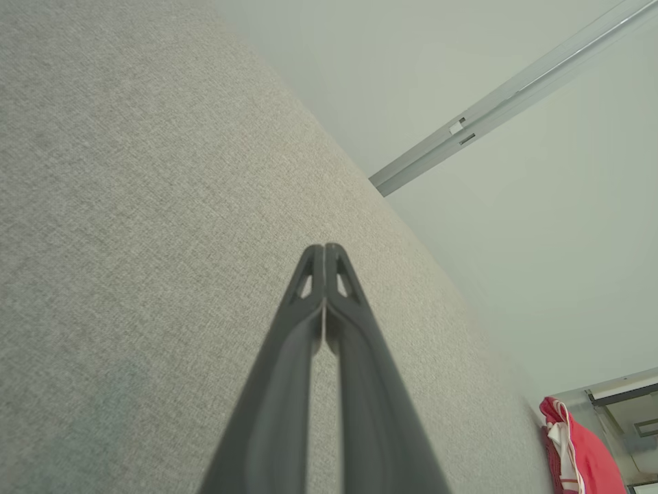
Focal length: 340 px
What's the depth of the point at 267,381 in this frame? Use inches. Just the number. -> 2.4
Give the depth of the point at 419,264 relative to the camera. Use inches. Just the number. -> 17.3
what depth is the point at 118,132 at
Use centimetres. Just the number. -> 18.1
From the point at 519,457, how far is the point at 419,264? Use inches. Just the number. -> 9.9
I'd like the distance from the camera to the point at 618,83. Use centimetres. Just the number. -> 61.2
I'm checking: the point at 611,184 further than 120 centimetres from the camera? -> no
